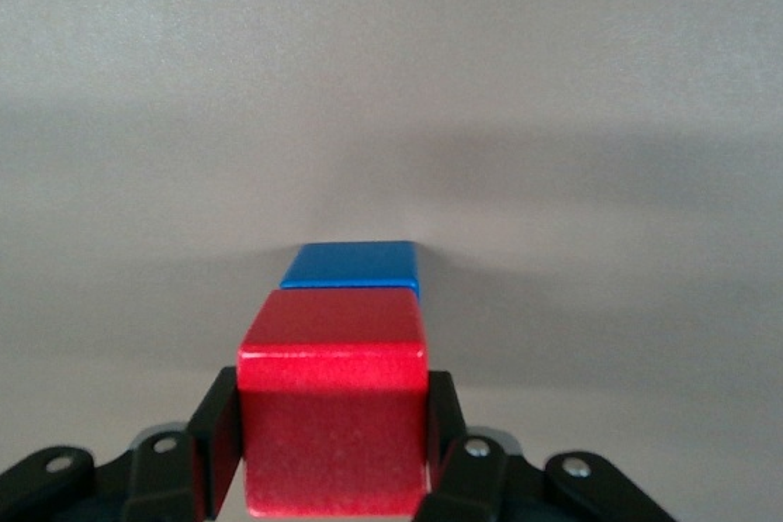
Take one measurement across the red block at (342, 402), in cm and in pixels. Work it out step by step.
Real size: about 4.8 cm
Opposite edges: (241, 402), (425, 402)
Apparent size = 425 - 241 = 184 px
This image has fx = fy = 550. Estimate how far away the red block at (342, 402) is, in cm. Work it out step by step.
Distance = focal length * real size / apparent size = 550 * 4.8 / 184 = 14.3 cm
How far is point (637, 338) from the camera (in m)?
0.235
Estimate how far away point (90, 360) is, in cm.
24.8
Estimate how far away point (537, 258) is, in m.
0.230
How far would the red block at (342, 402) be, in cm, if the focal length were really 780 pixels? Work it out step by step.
Distance = focal length * real size / apparent size = 780 * 4.8 / 184 = 20.3 cm
